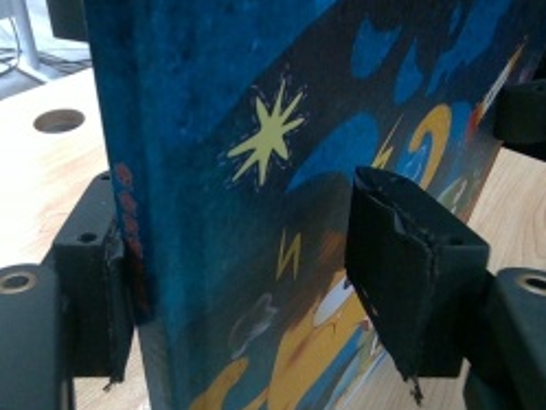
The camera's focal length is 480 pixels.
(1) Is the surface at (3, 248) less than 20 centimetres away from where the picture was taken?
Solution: no
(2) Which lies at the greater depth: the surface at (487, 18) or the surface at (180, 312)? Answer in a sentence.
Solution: In terms of distance to the camera, between the surface at (487, 18) and the surface at (180, 312) the larger belongs to the surface at (487, 18).
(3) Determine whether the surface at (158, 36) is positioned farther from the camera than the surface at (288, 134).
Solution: no
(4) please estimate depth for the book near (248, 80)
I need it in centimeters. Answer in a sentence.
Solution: The book near (248, 80) lies at roughly 6.6 centimetres from the camera.
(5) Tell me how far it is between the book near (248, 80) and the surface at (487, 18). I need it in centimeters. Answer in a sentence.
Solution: As the crow flies, the book near (248, 80) to the surface at (487, 18) is 10.1 centimetres.
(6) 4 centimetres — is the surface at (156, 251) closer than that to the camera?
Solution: no
